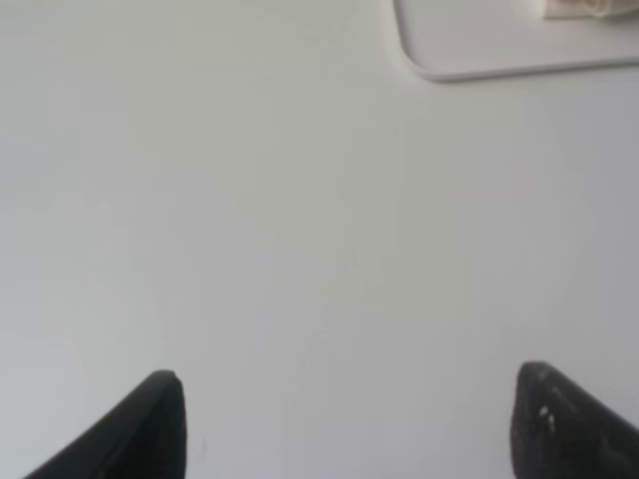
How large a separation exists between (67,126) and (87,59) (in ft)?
0.216

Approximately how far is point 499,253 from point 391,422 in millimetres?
136

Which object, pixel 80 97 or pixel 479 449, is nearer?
pixel 479 449

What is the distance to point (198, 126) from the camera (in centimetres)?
46.6

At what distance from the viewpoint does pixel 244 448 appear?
363 millimetres

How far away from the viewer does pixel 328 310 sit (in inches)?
15.72

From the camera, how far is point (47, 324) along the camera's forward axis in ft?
1.309

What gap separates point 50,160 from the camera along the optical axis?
0.455m

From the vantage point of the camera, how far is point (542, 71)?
1.582 ft

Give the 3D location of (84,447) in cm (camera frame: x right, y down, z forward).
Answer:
(-3.2, 2.9, 8.3)

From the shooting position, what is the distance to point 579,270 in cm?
40.8

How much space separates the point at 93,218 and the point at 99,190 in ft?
0.074

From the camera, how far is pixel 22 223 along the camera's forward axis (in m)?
0.432

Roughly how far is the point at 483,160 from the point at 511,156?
2.1cm

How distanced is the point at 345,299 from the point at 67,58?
11.99 inches

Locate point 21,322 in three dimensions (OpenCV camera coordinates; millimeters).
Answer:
(-194, 56, 400)

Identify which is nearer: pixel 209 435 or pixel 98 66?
pixel 209 435

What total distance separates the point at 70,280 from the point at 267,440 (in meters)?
0.171

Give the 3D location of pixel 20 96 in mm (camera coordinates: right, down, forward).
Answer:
(-234, -110, 480)

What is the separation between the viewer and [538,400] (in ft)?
0.328
